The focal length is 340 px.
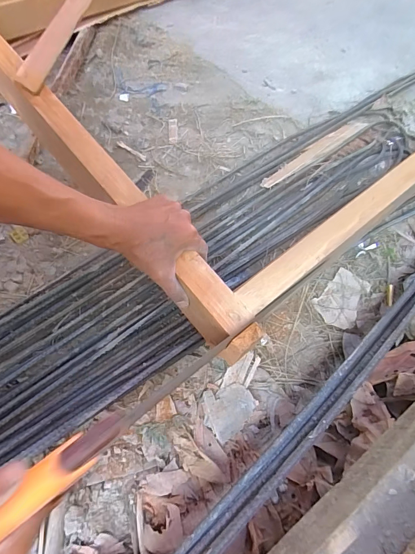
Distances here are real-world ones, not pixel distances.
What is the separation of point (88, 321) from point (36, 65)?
1.565ft

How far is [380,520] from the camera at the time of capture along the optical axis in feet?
0.936

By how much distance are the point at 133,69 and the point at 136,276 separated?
1.914 ft

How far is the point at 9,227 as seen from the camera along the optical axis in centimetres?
64.7

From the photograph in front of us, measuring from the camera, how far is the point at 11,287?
1.970 feet

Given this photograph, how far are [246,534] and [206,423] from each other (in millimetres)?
142

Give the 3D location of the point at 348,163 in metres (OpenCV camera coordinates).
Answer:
(0.287, -0.231, 0.699)

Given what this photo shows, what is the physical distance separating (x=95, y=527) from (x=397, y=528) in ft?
1.150

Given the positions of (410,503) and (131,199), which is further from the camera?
(131,199)

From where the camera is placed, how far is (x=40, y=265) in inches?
24.50

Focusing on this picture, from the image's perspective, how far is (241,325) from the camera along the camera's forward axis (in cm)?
41.8

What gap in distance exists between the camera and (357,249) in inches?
25.60

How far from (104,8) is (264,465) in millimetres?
1041

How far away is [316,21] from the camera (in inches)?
37.98

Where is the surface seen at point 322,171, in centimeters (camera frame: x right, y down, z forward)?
(22.9, -20.9, 68.3)

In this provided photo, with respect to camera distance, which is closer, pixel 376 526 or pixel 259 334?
pixel 376 526

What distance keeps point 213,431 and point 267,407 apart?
8.9 cm

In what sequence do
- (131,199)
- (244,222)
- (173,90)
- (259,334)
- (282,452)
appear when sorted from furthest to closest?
(173,90), (244,222), (131,199), (259,334), (282,452)

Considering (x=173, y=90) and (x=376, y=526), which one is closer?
(x=376, y=526)

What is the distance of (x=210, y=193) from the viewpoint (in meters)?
0.708

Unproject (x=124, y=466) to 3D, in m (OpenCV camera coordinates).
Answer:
(-0.117, 0.266, 0.483)

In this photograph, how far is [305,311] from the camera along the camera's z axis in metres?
0.595

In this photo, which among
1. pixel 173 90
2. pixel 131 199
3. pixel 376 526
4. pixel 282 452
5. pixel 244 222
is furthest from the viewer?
pixel 173 90
